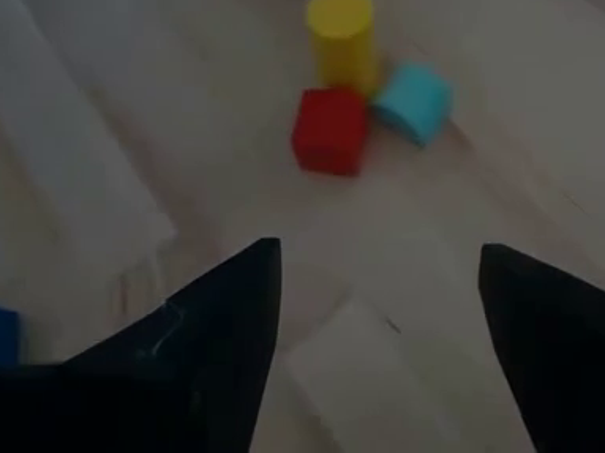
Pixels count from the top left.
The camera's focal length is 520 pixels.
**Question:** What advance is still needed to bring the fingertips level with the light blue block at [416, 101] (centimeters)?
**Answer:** approximately 15.1 cm

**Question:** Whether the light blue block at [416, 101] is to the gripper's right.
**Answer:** yes

